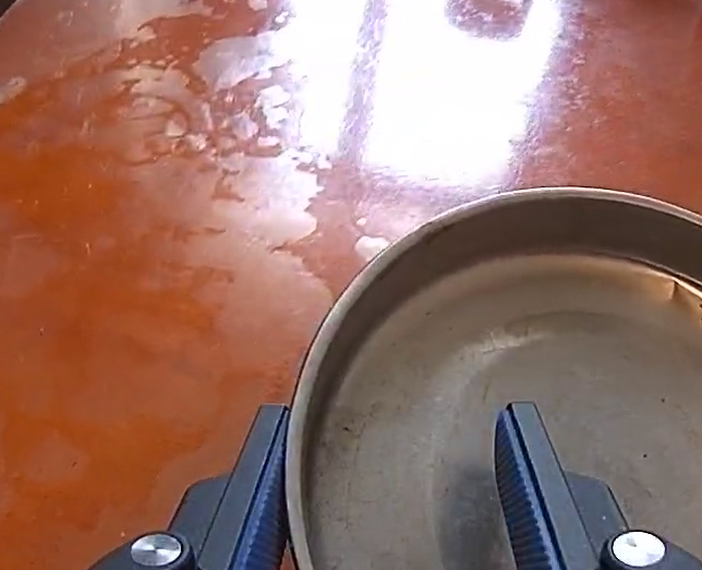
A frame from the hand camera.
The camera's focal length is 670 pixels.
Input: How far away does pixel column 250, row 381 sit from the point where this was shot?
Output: 21 cm, roughly.
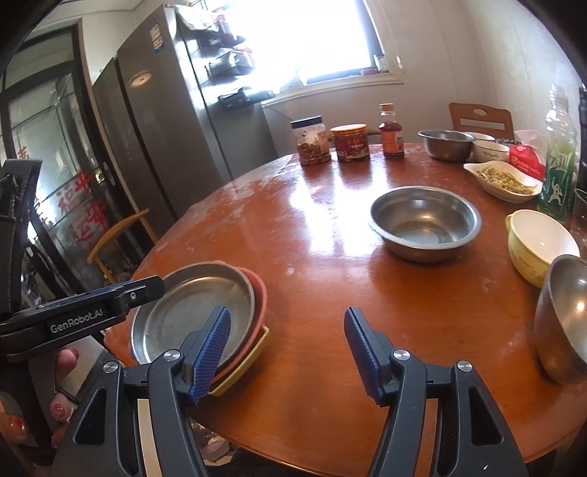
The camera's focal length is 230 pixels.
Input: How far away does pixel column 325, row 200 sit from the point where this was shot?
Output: 41 cm, roughly.
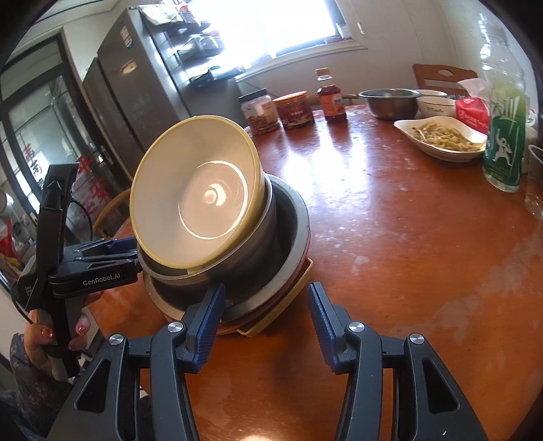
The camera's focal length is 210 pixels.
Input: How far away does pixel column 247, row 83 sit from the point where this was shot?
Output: 123 cm, roughly.
